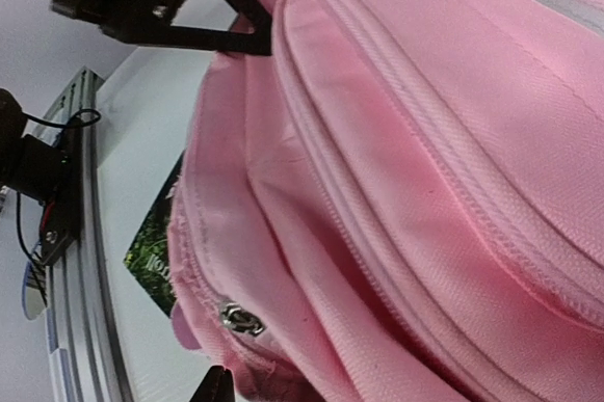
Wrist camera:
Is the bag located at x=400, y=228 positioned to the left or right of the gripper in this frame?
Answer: right
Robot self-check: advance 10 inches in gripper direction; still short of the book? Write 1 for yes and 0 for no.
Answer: 0
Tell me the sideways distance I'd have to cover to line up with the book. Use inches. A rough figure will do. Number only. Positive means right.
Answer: -4
